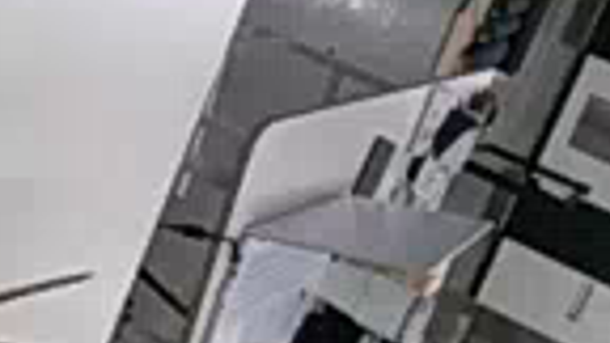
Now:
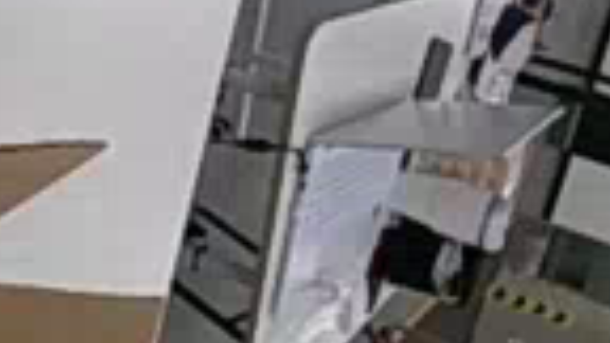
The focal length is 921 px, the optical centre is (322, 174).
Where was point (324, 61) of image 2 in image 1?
[269, 157]
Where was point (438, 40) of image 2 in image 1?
[382, 139]
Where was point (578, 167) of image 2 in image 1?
[508, 250]
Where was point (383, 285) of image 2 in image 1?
out of view
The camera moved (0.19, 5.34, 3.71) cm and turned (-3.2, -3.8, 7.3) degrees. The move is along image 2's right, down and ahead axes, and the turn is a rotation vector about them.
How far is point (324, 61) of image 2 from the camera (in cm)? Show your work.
In image 1: (269, 157)
Lens distortion: small
With the camera's turn undone = (269, 157) rotated by (3.2, 3.8, -7.3) degrees = (325, 109)
Parallax in y = 109 − 61 = 48 px
Pixels from centre = 109 − 174 = -65 px
Depth = (focal length × move down − pixels from centre × move ahead) ÷ parallax = (921 × 5.34 − (-65) × 3.71) ÷ 48 = (4918.14 − (-241.15)) ÷ 48 = 5159.29 ÷ 48 = 107.5 cm
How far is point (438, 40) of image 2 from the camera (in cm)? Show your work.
In image 1: (382, 139)
Lens distortion: small
With the camera's turn undone = (382, 139) rotated by (3.2, 3.8, -7.3) degrees = (436, 76)
Parallax in y = 76 − 40 = 36 px
Pixels from centre = 76 − 174 = -98 px
Depth = (focal length × move down − pixels from centre × move ahead) ÷ parallax = (921 × 5.34 − (-98) × 3.71) ÷ 36 = (4918.14 − (-363.58)) ÷ 36 = 5281.72 ÷ 36 = 146.7 cm
